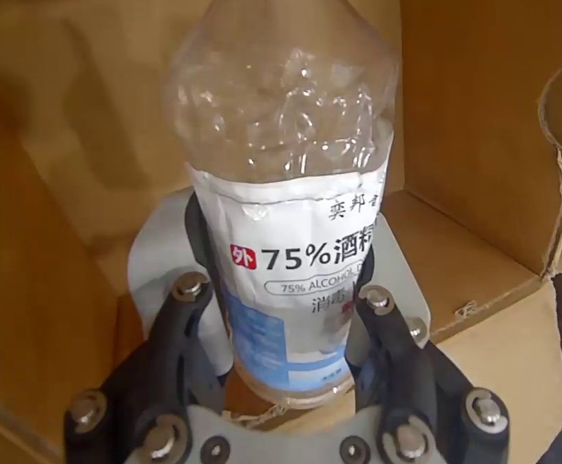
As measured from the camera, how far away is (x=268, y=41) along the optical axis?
0.226 ft

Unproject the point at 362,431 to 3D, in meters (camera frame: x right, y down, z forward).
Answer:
(0.016, 0.039, 0.063)

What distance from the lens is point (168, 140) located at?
0.24 meters

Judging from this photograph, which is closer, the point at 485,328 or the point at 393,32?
the point at 485,328

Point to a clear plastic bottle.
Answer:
[288, 142]

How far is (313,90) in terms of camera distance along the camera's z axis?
0.07 meters

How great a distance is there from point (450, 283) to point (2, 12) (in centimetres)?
31.9

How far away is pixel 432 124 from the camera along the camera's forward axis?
0.26 meters

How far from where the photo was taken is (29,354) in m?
0.15

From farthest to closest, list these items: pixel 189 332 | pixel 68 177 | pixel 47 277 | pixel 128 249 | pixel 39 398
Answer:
pixel 128 249, pixel 68 177, pixel 47 277, pixel 39 398, pixel 189 332

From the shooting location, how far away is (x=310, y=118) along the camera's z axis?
71 millimetres

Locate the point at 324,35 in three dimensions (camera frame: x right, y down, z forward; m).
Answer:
(0.010, -0.043, 0.070)

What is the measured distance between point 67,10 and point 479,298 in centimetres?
30.7

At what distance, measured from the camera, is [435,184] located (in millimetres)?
284

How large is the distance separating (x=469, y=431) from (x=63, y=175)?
0.26 meters

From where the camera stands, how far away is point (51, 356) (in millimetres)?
164

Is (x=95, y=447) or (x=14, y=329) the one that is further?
(x=14, y=329)

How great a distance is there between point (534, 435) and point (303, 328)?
236mm
